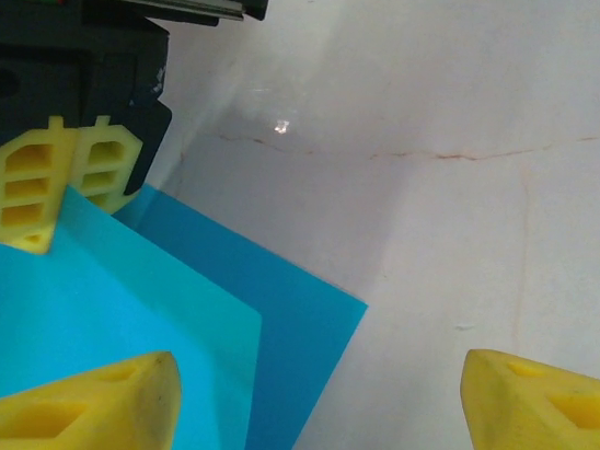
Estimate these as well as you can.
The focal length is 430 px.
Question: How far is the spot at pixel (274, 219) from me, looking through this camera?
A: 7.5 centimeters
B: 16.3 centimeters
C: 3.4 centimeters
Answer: B

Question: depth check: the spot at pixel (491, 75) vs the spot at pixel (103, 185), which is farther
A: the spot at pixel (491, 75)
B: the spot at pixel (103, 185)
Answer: A

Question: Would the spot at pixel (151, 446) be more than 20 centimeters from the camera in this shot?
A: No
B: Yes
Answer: A

